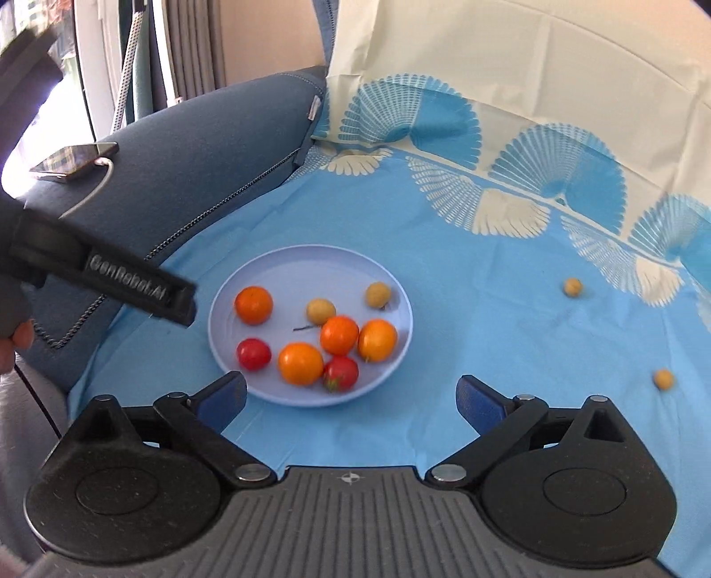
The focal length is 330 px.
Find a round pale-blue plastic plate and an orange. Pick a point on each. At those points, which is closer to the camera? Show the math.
Round pale-blue plastic plate: at (300, 274), depth: about 36.2 cm
Orange: at (253, 302), depth: about 30.6 cm
Depths: 30.6 < 36.2
Closer: orange
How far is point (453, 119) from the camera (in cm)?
49.1
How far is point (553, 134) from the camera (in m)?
0.436
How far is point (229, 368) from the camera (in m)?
0.263
